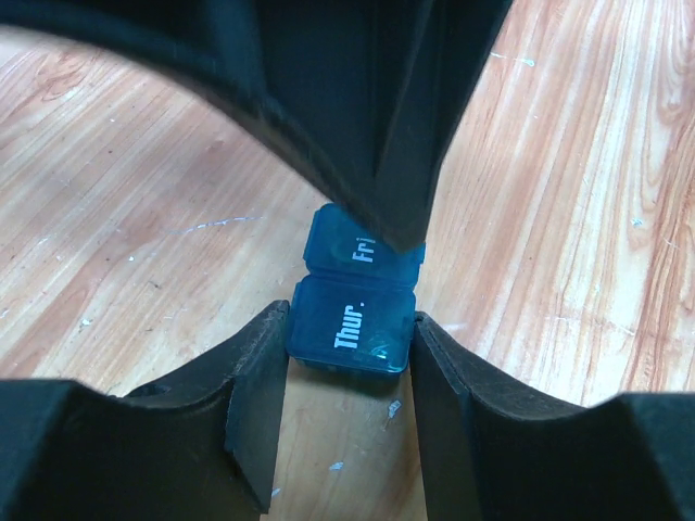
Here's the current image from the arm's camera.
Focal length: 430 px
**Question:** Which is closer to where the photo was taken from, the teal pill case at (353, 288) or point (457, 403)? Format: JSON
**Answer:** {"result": "point (457, 403)"}

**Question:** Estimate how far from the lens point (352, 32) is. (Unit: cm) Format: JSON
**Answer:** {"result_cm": 8.0}

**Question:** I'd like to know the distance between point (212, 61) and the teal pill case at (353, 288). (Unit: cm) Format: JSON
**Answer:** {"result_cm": 8.8}

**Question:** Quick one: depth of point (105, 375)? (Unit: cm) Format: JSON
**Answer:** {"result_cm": 15.1}

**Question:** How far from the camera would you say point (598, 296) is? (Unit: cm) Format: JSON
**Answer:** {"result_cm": 16.1}

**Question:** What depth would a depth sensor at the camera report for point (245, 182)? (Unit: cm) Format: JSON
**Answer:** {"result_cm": 18.8}

